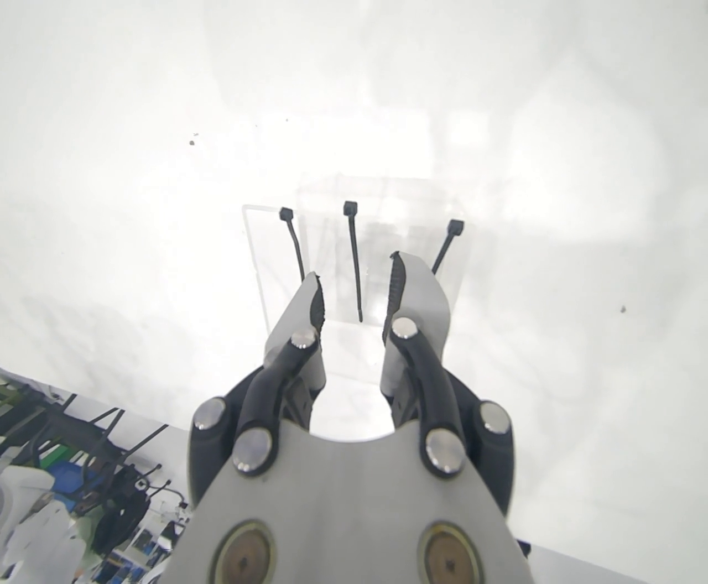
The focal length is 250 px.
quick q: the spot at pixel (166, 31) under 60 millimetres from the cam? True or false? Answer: false
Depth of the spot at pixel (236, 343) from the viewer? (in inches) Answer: Depth: 8.6 inches.
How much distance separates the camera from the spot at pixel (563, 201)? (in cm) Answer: Looks like 10.1 centimetres.
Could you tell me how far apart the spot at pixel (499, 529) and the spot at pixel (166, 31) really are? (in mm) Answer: About 203 millimetres.
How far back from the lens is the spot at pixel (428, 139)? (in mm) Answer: Looks like 102 millimetres.
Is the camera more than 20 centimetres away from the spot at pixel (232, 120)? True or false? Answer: false
